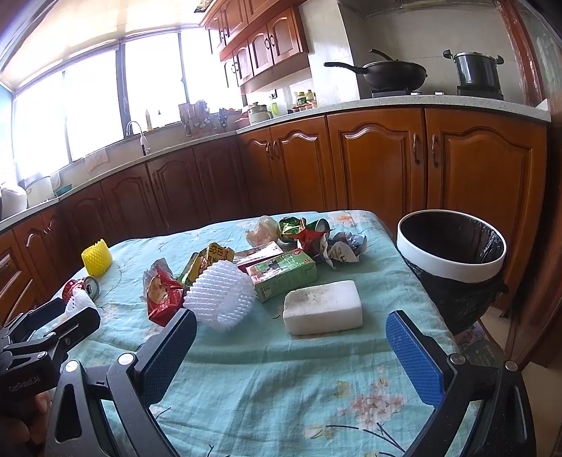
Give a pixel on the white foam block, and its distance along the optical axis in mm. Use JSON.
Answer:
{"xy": [322, 307], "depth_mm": 205}

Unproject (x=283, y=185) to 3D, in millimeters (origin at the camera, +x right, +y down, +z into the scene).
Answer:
(15, -264, 1393)

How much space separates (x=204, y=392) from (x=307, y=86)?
6.646 feet

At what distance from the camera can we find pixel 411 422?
0.327 ft

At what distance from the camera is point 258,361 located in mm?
187

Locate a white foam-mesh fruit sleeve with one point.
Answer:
(220, 294)

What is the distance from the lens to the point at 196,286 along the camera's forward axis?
23.7cm

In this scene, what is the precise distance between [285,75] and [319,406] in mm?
2249

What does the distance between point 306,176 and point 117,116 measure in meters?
1.93

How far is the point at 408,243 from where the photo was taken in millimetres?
281

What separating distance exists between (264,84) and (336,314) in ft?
7.90

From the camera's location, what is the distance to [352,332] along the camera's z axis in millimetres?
197

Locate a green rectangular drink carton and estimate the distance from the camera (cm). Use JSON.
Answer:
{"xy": [285, 274], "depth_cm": 27.8}

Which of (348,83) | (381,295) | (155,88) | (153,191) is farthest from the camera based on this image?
(155,88)

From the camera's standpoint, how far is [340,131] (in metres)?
0.90

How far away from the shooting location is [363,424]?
0.11m

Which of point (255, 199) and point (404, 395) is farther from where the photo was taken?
point (255, 199)

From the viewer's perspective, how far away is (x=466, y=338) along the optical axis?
12.38 inches

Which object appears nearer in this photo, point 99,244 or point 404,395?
point 404,395

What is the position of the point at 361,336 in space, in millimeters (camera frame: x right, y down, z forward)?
(76, 101, 188)
